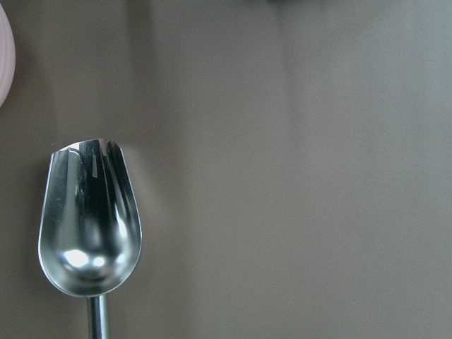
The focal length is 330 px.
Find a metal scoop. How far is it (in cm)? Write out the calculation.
Location: (90, 233)
Opposite edges: (82, 296), (103, 139)
Apparent size = √((103 - 82)² + (296 - 139)²) = 158 px
Actual size ≈ 14.8 cm
Depth = focal length × actual size / apparent size = 330 × 14.8 / 158 = 30.9 cm
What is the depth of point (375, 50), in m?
0.320
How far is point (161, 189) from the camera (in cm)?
33.3
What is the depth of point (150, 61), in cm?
32.6
